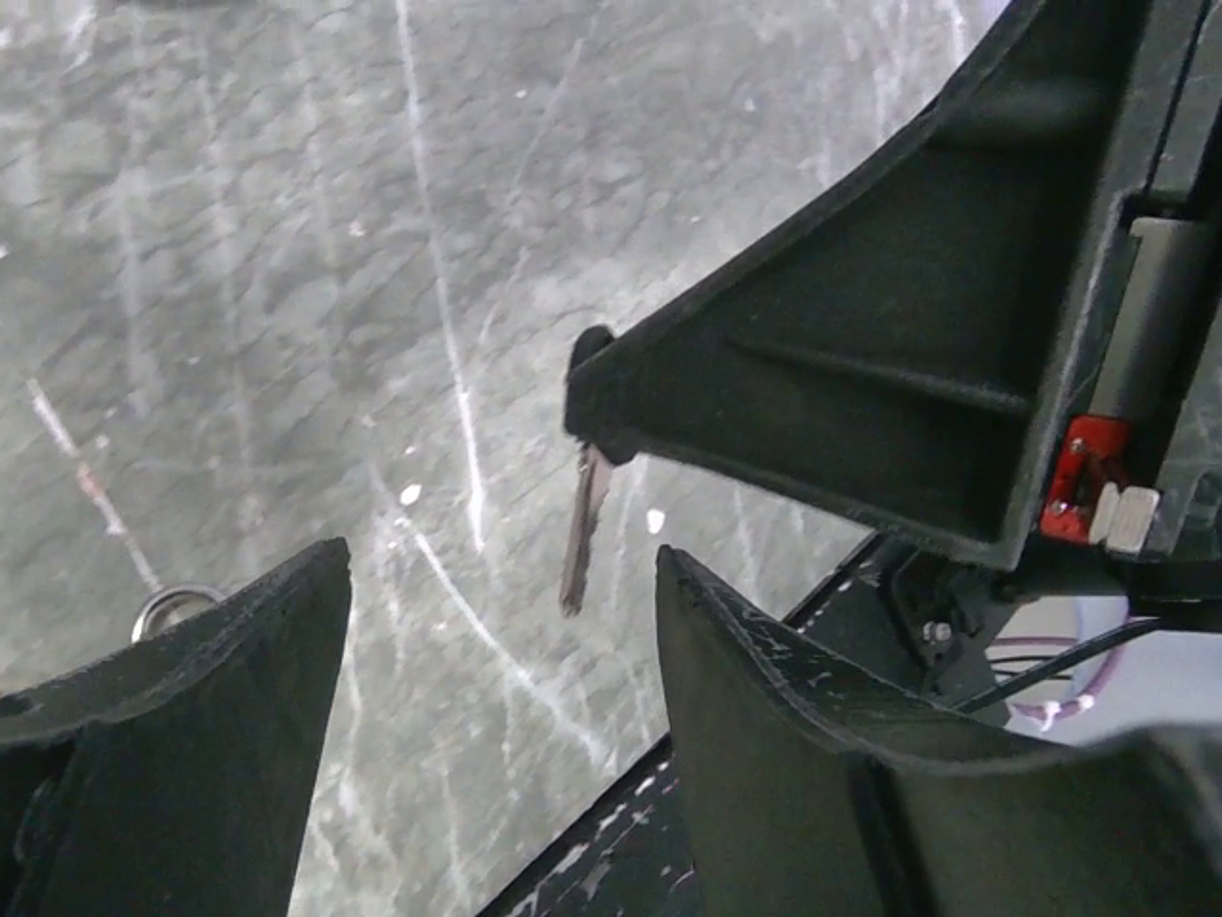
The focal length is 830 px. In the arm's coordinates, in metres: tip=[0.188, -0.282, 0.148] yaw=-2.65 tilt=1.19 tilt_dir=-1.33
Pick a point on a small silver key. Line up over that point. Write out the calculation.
Small silver key: pixel (594, 467)
Going straight down, the gripper lands at: (293, 599)
Gap right in the image ≈ 0.026 m
Gap up in the image ≈ 0.021 m
Image right, in the arm's axes = (cos(yaw), sin(yaw)) = (cos(-2.65), sin(-2.65)) = (-0.882, -0.472)
Image up, in the arm's axes = (-sin(yaw), cos(yaw)) = (0.472, -0.882)
Move = gap right × image right + gap up × image up = 0.026 × (-0.882, -0.472) + 0.021 × (0.472, -0.882) = (-0.013, -0.031) m
New position = tip + move = (0.188, -0.282) + (-0.013, -0.031) = (0.175, -0.313) m
Distance to move = √((-0.013)² + (-0.031)²) = 0.034 m
Lined up already (within 0.02 m)? 0.034 ≥ 0.02, so no
